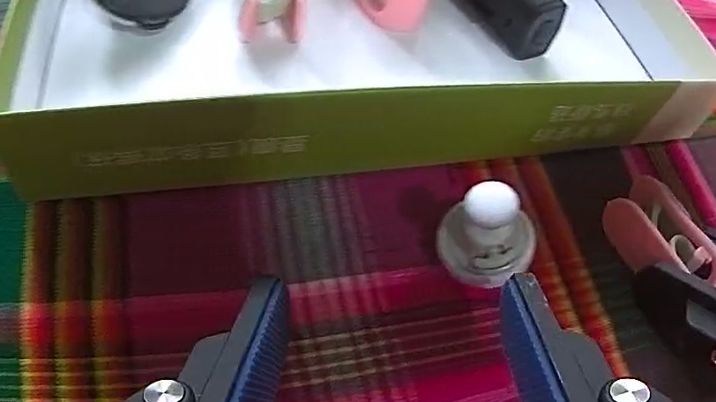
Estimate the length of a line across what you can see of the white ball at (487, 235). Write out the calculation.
Actual span ~ 2.7 cm
Endpoints: (442, 263), (525, 212)
Span in the image = sqrt((525 - 442)**2 + (263 - 212)**2) = 97 px
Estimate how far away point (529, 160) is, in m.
0.177
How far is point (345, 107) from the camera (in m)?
0.130
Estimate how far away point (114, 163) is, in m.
0.123
